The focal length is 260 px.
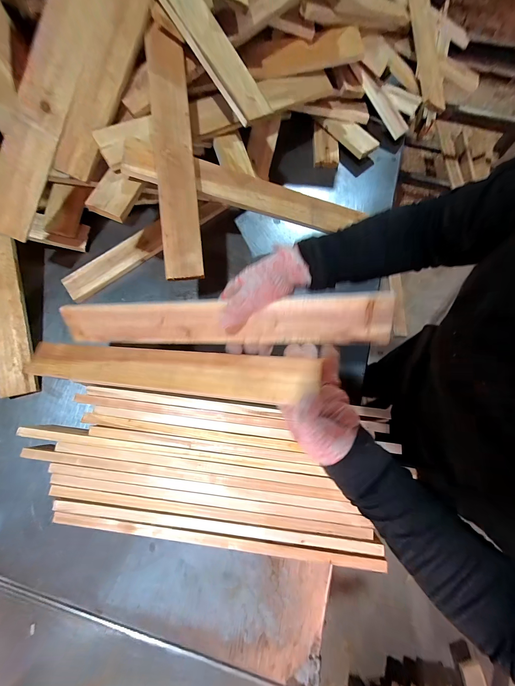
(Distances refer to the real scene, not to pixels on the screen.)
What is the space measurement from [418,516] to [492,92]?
2.571 meters

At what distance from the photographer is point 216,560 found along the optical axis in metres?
0.427

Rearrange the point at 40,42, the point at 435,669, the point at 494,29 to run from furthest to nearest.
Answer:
the point at 494,29 > the point at 435,669 > the point at 40,42

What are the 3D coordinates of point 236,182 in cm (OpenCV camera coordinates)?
(-3.8, -29.2, 47.7)

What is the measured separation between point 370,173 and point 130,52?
1.724ft

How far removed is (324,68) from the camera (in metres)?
0.543

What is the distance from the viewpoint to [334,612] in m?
1.072

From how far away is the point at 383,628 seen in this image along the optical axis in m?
1.027

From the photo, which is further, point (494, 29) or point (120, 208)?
point (494, 29)

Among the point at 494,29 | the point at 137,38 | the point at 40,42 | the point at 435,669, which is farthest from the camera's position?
the point at 494,29

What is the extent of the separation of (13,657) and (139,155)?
793 mm

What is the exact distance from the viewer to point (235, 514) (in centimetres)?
39.0

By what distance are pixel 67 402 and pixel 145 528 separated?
0.867 ft

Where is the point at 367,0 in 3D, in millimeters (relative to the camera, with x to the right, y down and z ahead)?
(246, -768, 587)

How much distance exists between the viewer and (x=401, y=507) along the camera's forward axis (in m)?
0.266

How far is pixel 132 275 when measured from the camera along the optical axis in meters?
0.560

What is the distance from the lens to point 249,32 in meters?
0.471

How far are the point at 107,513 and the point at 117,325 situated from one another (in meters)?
0.279

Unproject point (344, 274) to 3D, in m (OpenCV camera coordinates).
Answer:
(0.117, -0.093, 0.354)

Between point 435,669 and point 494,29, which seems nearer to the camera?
point 435,669

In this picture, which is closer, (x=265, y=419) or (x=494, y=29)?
(x=265, y=419)

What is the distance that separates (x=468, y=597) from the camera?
231 millimetres

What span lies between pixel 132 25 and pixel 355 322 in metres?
0.588
